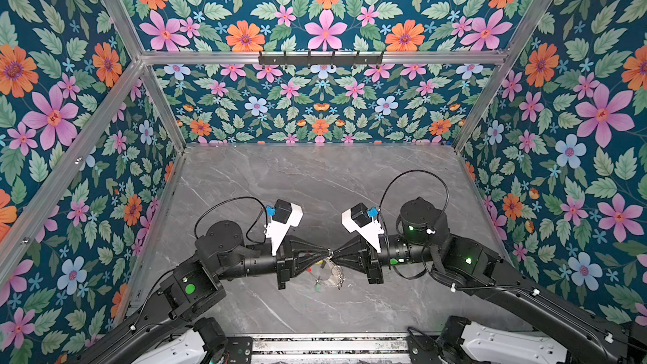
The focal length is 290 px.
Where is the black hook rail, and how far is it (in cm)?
(308, 59), 93.9 cm
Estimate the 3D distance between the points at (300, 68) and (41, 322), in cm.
95.2
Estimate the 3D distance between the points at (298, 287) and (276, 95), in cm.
67.5
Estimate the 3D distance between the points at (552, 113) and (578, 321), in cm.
61.6
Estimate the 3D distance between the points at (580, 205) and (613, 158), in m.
0.140
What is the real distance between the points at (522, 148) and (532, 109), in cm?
12.2
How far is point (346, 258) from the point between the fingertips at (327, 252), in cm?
5.7
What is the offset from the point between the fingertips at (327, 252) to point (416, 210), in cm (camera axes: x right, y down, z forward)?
14.8, -8.8, -5.9
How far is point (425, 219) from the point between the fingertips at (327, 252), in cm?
19.0
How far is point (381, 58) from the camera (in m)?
0.934
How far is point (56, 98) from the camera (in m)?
0.663
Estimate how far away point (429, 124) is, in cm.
119.0
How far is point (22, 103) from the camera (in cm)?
58.8
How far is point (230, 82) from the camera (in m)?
1.040
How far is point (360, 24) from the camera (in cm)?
88.1
